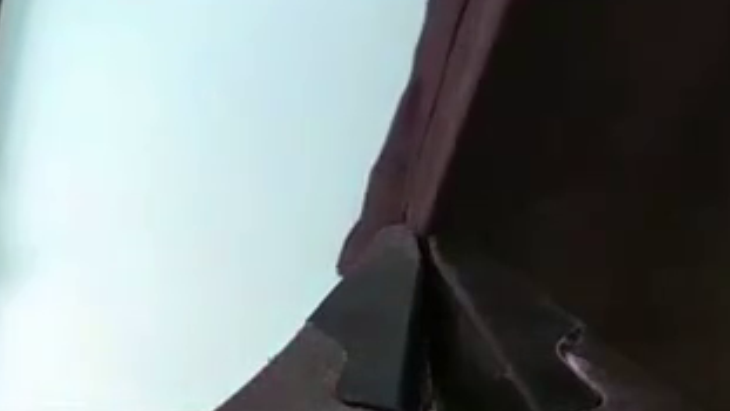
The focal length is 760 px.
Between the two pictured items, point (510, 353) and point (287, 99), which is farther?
point (287, 99)

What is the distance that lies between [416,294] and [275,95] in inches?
5.60

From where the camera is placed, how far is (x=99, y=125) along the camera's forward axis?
279 mm

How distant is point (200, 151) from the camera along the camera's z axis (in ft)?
0.786

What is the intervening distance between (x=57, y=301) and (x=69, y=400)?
37 millimetres

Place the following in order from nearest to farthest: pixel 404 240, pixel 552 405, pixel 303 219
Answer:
pixel 552 405, pixel 404 240, pixel 303 219

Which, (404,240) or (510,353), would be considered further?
(404,240)

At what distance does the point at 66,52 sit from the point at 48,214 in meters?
0.065

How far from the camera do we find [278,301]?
0.217 meters

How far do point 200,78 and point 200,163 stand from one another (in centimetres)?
2.7

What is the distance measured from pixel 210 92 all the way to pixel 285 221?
0.172ft

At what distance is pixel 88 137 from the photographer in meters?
0.284

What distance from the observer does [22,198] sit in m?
0.318

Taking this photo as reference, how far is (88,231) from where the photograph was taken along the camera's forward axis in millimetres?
283

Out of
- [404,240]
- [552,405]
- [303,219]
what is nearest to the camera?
[552,405]

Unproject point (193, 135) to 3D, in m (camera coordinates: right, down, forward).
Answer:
(-0.055, -0.023, 0.243)

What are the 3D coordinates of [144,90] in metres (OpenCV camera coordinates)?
(-0.077, -0.040, 0.261)

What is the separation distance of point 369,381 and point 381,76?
0.136m

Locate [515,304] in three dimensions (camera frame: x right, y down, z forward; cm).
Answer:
(1.6, 1.0, 8.1)

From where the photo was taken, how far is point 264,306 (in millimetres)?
221

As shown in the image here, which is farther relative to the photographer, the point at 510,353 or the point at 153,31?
the point at 153,31

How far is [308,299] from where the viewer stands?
20.9 centimetres

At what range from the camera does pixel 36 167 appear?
12.25 inches
